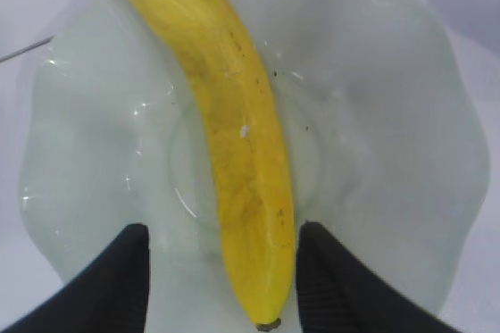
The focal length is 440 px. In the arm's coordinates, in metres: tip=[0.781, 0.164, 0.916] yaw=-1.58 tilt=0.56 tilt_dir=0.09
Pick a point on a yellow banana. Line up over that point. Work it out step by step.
Yellow banana: pixel (241, 137)
Going straight down, the gripper lands at: (231, 241)
Offset right in the image ≈ 0.005 m
Offset up in the image ≈ 0.050 m
Image right, in the arm's axes = (cos(yaw), sin(yaw)) = (cos(-1.58), sin(-1.58)) = (-0.009, -1.000)
Image up, in the arm's axes = (-sin(yaw), cos(yaw)) = (1.000, -0.009)
Move = offset right × image right + offset up × image up = 0.005 × (-0.009, -1.000) + 0.050 × (1.000, -0.009) = (0.050, -0.005) m
Target = tip + move = (0.781, 0.164) + (0.050, -0.005) = (0.831, 0.159) m
Length of the move = √(0.050² + (-0.005)²) = 0.050 m
Lined up before the move (within 0.02 m)? 0.050 ≥ 0.02, so no
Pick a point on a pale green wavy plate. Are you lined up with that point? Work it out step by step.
Pale green wavy plate: pixel (393, 118)
Going straight down, the gripper lands at: (231, 241)
Offset right in the image ≈ 0.089 m
Offset up in the image ≈ 0.068 m
Image right, in the arm's axes = (cos(yaw), sin(yaw)) = (cos(-1.58), sin(-1.58)) = (-0.009, -1.000)
Image up, in the arm's axes = (-sin(yaw), cos(yaw)) = (1.000, -0.009)
Move = offset right × image right + offset up × image up = 0.089 × (-0.009, -1.000) + 0.068 × (1.000, -0.009) = (0.067, -0.090) m
Target = tip + move = (0.781, 0.164) + (0.067, -0.090) = (0.848, 0.074) m
Length of the move = √(0.067² + (-0.090)²) = 0.112 m
Lined up (within 0.02 m)? 0.112 ≥ 0.02, so no
